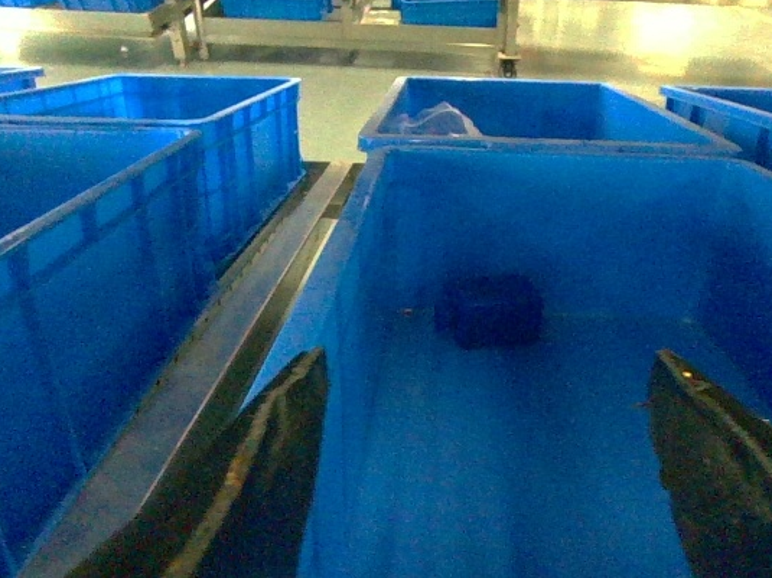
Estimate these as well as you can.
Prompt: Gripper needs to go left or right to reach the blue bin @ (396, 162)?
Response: Left

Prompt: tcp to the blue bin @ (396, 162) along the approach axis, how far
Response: 38.9 centimetres

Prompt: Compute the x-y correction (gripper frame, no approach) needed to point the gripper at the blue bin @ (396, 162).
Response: 4.0 centimetres left; 11.9 centimetres down

